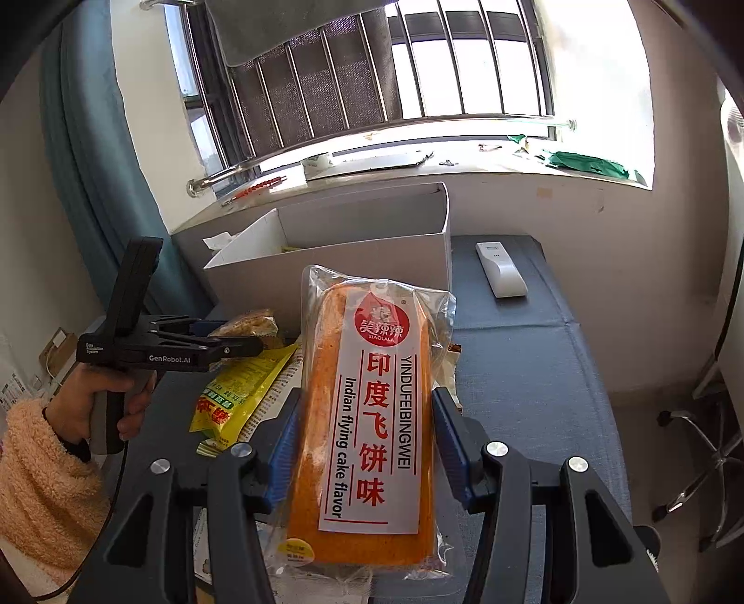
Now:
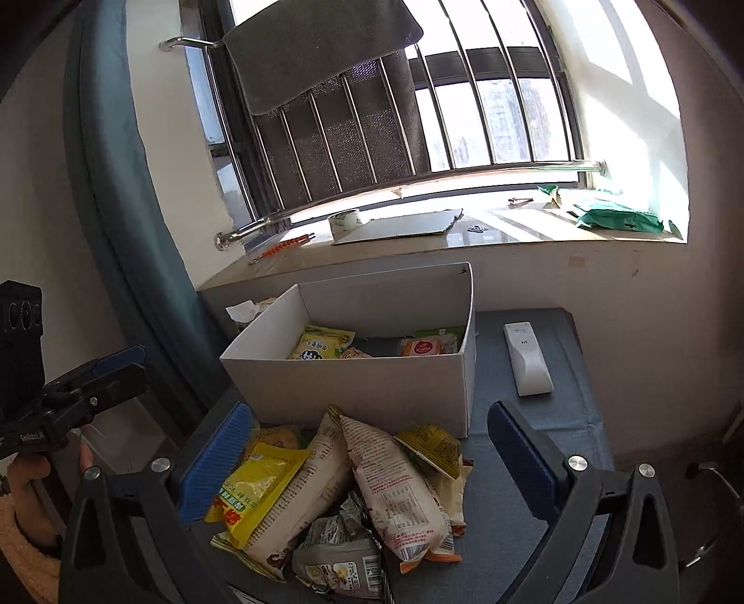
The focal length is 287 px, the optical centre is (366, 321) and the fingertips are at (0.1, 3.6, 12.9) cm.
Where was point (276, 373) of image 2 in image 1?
[262, 272]
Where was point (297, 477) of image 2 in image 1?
[287, 367]
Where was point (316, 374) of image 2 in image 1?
[300, 267]
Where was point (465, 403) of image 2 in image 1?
[447, 285]
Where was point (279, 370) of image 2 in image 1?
[265, 268]
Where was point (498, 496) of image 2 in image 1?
[489, 380]
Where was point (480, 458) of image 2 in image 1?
[465, 347]
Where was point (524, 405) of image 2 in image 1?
[501, 306]
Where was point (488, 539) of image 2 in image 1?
[485, 417]
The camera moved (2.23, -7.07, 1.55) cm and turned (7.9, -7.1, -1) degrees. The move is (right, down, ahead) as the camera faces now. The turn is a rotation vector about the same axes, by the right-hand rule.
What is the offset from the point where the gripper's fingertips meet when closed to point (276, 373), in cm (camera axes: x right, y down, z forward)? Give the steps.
In image 1: (262, 272)
Lens distortion: too large to triangulate
Estimated depth ≈ 29.8 cm
Right of the camera ≈ -9.7 cm
Down from the camera ≈ 5.7 cm
Offset = (right, down, depth) − fingertips = (-9.7, 5.7, 29.8) − (0.1, 3.6, 12.9) = (-9.8, 2.1, 16.9) cm
Would closing now pinch that exact spot? no
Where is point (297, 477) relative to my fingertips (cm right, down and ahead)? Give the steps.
In image 1: (287, 367)
Lens distortion: too large to triangulate
Estimated depth ≈ 23.4 cm
Right of the camera ≈ -6.4 cm
Down from the camera ≈ 14.6 cm
Offset = (right, down, depth) − fingertips = (-6.4, 14.6, 23.4) − (0.1, 3.6, 12.9) = (-6.5, 11.0, 10.5) cm
Would closing now pinch that exact spot? no
